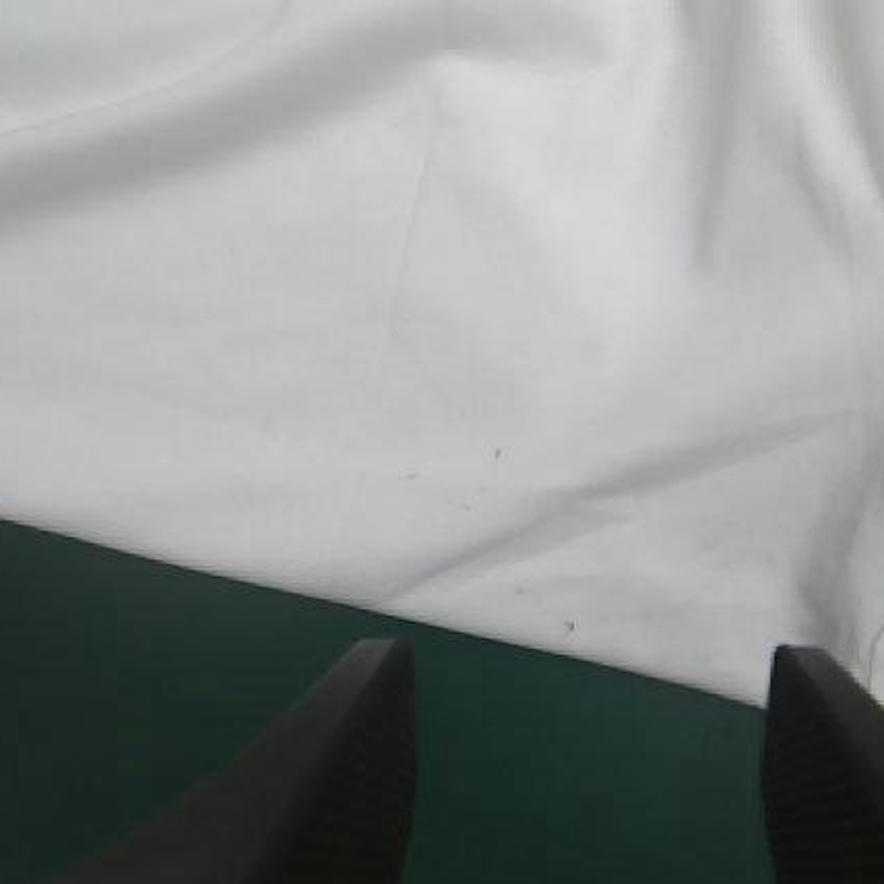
<question>Please give the horizontal and the vertical move that line up the jaws with the white short-sleeved cloth T-shirt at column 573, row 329.</question>
<answer>left by 0.1in; up by 0.3in</answer>
<question>Approach-axis distance from fingertips to the white short-sleeved cloth T-shirt, please.
(A) 9.6in
(B) 2.6in
(C) 4.0in
(D) 6.2in</question>
<answer>D</answer>
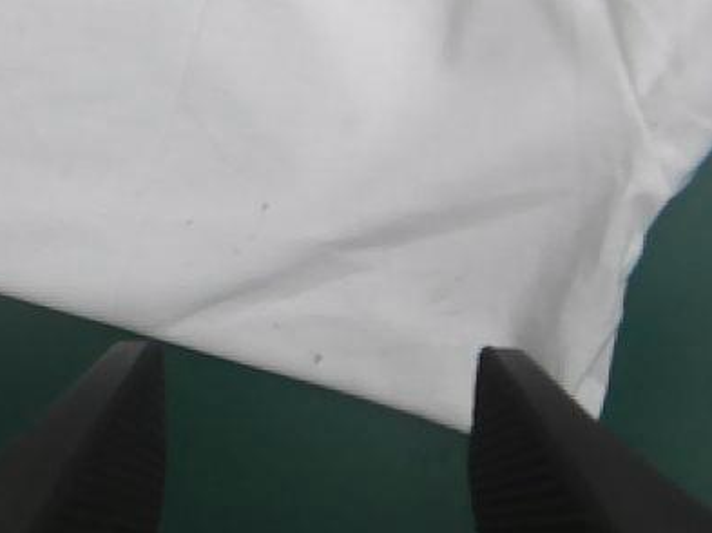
<question>Please give the horizontal and the vertical move that line up the jaws with the white short-sleeved cloth T-shirt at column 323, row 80.</question>
<answer>right by 0.1in; up by 0.1in</answer>
<question>Approach-axis distance from fingertips to the white short-sleeved cloth T-shirt, please.
(A) 10.5in
(B) 6.6in</question>
<answer>B</answer>
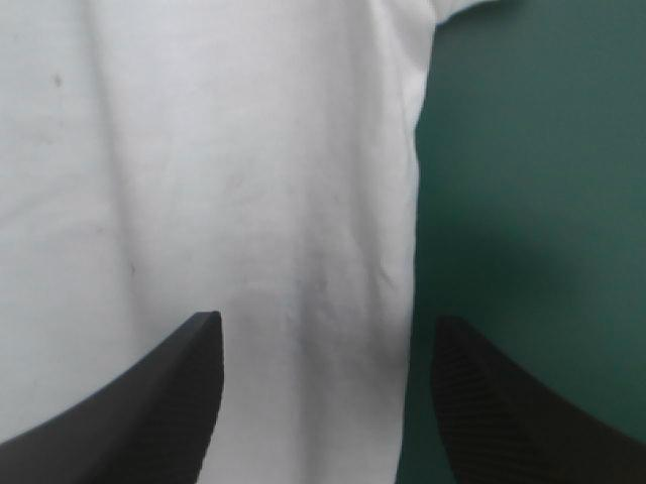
<question>Please give the horizontal and the vertical move that line up the jaws with the white short-sleeved cloth T-shirt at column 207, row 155.
(A) left by 1.3in; down by 1.7in
(B) left by 1.3in; up by 1.7in
(C) right by 1.3in; down by 1.7in
(D) right by 1.3in; up by 1.7in</question>
<answer>B</answer>
<question>Approach-axis distance from fingertips to the white short-sleeved cloth T-shirt, please.
(A) 1.8in
(B) 1.1in</question>
<answer>B</answer>
